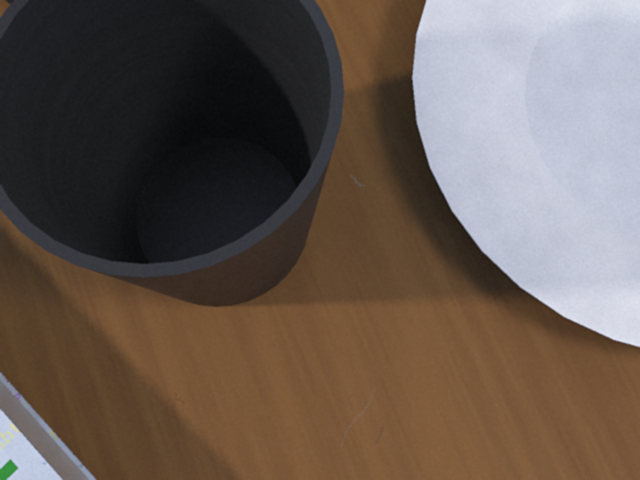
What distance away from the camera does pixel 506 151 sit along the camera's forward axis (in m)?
0.296

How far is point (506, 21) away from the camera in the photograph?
30.8 centimetres

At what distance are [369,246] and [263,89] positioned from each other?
0.066m

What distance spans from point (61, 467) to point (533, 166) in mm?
178

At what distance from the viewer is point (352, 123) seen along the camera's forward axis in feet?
1.019

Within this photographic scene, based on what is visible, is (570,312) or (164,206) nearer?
(570,312)

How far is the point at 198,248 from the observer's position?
0.296 m

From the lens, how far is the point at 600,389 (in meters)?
0.282

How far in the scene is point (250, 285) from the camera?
25.8 centimetres

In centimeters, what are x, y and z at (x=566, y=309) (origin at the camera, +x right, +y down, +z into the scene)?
(7.5, 2.1, 26.9)

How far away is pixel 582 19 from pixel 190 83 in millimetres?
141

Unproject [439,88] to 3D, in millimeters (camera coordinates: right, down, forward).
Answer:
(40, -50, 294)

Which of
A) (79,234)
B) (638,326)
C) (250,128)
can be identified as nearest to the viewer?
(79,234)

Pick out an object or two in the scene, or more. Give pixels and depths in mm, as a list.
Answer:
- cup [169,137]: 298 mm

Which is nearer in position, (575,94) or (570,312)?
(570,312)

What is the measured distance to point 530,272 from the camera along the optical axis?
27.4 cm

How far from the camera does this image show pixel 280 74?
253 millimetres

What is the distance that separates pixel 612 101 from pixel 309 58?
0.129 m
